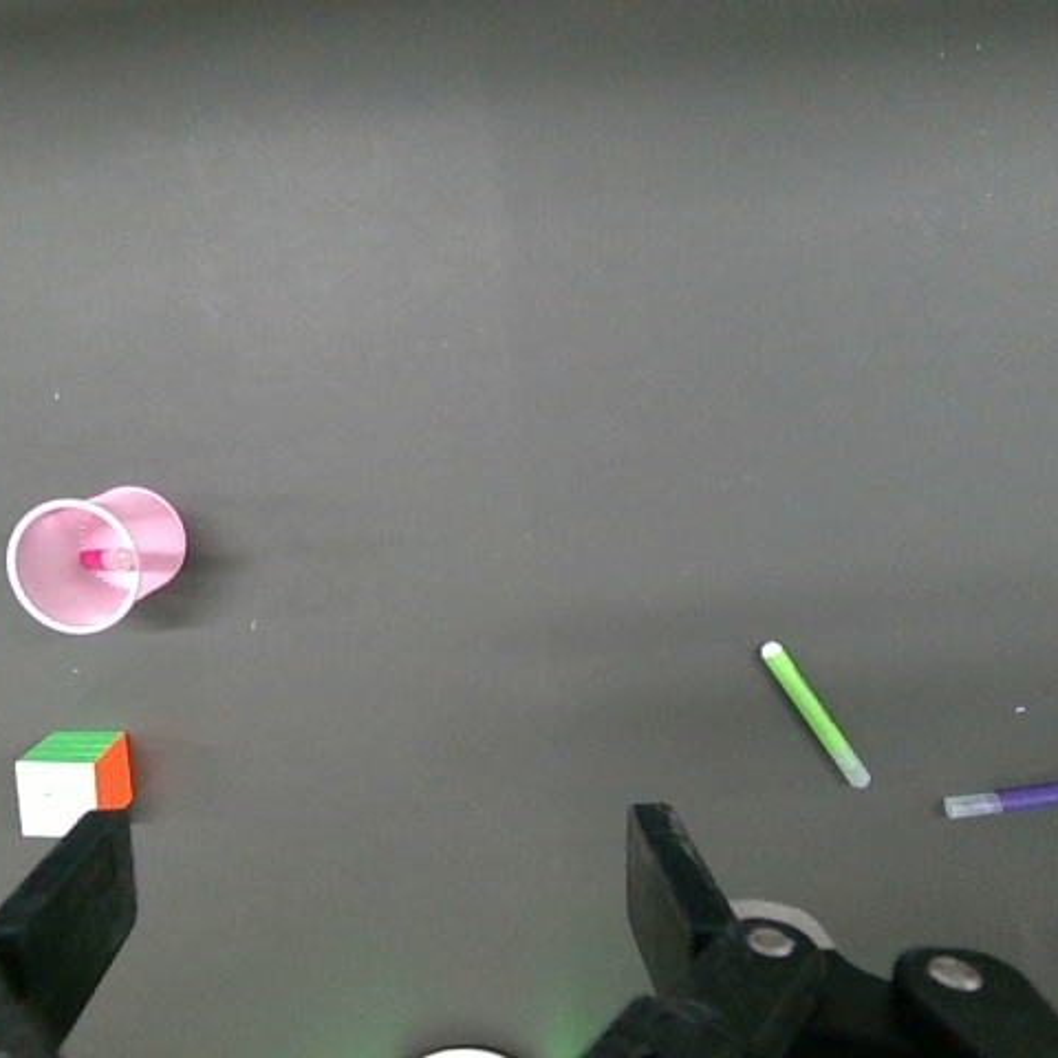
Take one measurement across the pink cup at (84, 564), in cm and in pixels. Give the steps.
Actual size: about 12.3 cm
Endpoints: (9, 579), (186, 544)
Apparent size = sqrt((186 - 9)^2 + (579 - 544)^2) = 180 px
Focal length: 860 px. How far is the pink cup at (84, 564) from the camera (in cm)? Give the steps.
Depth = focal length * actual size / apparent size = 860 * 12.3 / 180 = 58.8 cm
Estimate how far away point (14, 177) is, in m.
0.61
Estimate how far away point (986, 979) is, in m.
0.09
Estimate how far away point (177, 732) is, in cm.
67.7
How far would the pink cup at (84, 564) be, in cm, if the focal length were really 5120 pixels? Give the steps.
Depth = focal length * actual size / apparent size = 5120 * 12.3 / 180 = 349.9 cm
